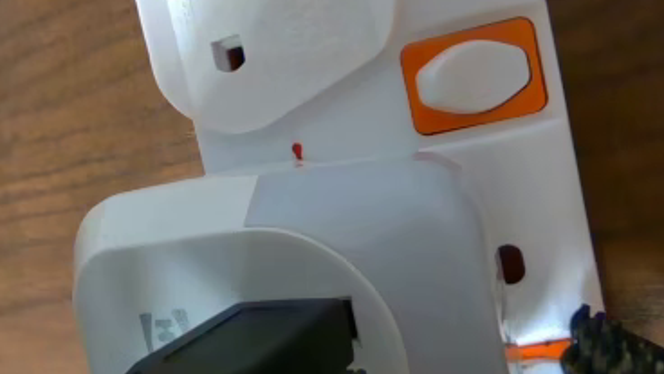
distance camera the spot at <596, 31>
I need it in cm. A rough figure will do. Number only.
11
At what distance from the camera does the spot at <596, 46> appear? I need it in cm. A rough figure will do. Number only.
12
Distance between the spot at <596, 31> and the spot at <598, 362> please
I need it in cm. A rough figure will do. Number only.
6
Which is the more faraway one, the spot at <628, 107> or the spot at <202, 291>?
spot at <628, 107>
What's the depth of the spot at <598, 362> in this frame? I need it in cm. A rough figure will do. Number only.
9
